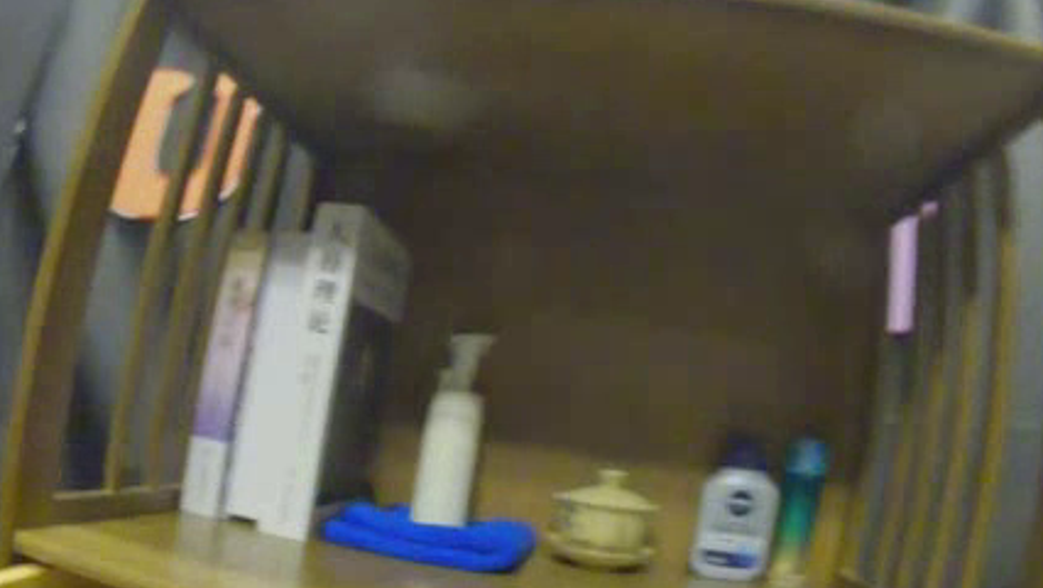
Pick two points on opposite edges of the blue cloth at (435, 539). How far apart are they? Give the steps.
Physical size ≈ 14.9 cm
Edge pixels: (322, 524), (533, 552)
Apparent size = √((533 − 322)² + (552 − 524)²) = 213 px
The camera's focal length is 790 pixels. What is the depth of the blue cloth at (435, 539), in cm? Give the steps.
Distance from the camera = focal length × physical size ÷ apparent size = 790 × 14.9 ÷ 213 = 55.3 cm
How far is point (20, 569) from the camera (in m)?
0.364
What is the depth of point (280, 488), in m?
0.538
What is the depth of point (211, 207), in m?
0.547
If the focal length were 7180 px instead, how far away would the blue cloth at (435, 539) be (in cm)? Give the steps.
Distance from the camera = focal length × physical size ÷ apparent size = 7180 × 14.9 ÷ 213 = 502.3 cm
